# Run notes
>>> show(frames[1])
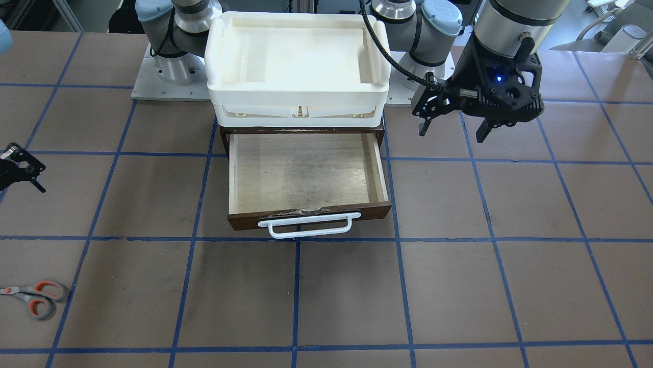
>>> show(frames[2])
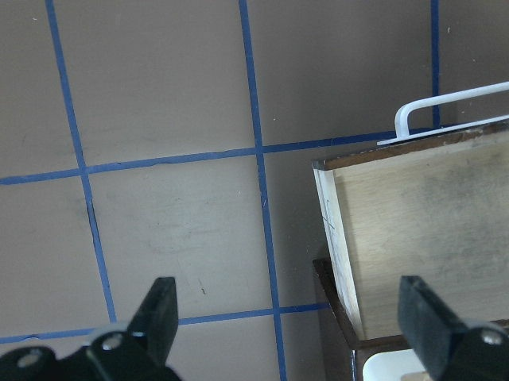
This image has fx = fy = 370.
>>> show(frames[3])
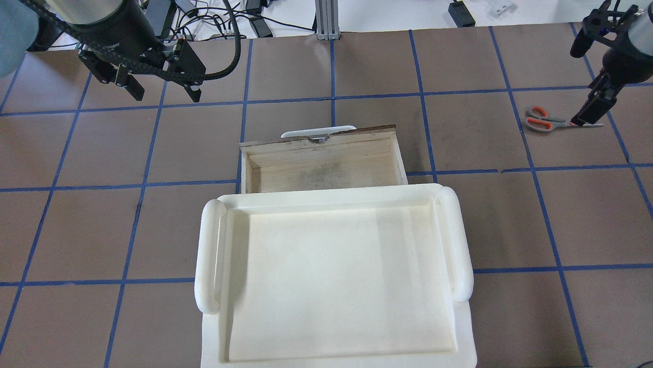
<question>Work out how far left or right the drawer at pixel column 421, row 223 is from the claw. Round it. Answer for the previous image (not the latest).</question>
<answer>right by 15 centimeters</answer>
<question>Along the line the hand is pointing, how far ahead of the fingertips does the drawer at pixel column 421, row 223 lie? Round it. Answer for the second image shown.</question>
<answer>23 centimeters</answer>
